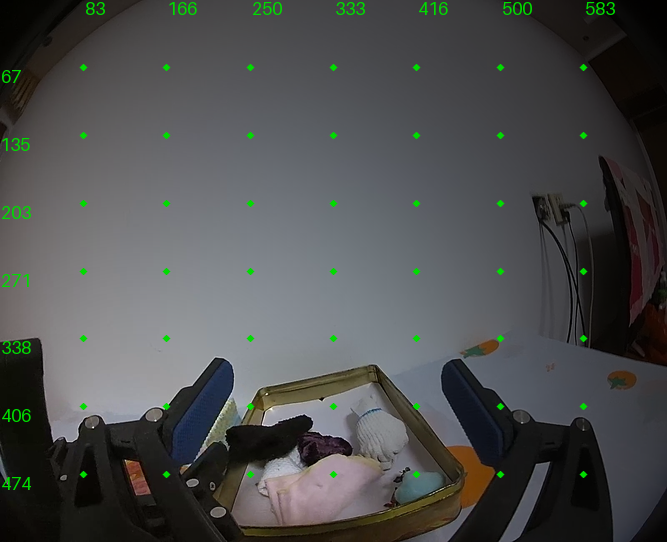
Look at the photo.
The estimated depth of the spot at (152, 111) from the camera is 323 millimeters.
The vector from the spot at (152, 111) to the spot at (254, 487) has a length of 634 millimeters.
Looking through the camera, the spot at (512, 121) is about 401 millimeters away.
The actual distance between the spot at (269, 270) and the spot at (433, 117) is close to 416 millimeters.
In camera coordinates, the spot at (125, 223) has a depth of 358 millimeters.
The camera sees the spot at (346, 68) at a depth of 350 millimeters.
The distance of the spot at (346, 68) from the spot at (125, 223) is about 508 millimeters.
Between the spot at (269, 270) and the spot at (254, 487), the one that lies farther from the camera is the spot at (269, 270).
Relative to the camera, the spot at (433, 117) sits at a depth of 388 millimeters.
